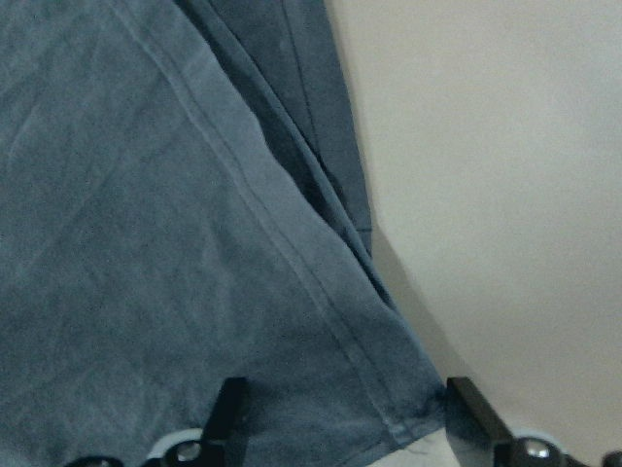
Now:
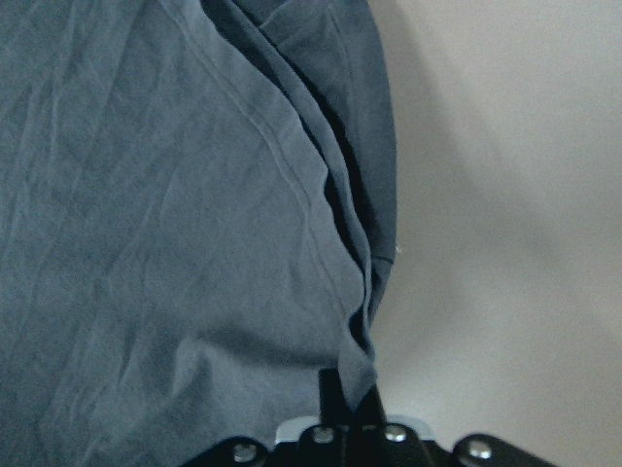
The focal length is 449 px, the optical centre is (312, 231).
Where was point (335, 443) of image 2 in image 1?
on the gripper
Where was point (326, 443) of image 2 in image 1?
on the gripper
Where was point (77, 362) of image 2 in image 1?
out of view
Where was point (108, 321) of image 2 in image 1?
out of view
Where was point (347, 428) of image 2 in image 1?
on the gripper
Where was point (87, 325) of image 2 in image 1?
out of view
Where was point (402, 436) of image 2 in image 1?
on the gripper
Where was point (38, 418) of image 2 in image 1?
out of view
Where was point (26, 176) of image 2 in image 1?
out of view
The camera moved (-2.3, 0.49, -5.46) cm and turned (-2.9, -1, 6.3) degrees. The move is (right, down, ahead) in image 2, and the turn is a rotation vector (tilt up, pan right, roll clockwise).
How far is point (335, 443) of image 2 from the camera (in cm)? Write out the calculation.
In image 1: it moves with the camera, so can't triangulate
Depth ~ 10.4 cm
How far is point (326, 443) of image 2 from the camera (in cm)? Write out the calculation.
In image 1: it moves with the camera, so can't triangulate
Depth ~ 10.4 cm
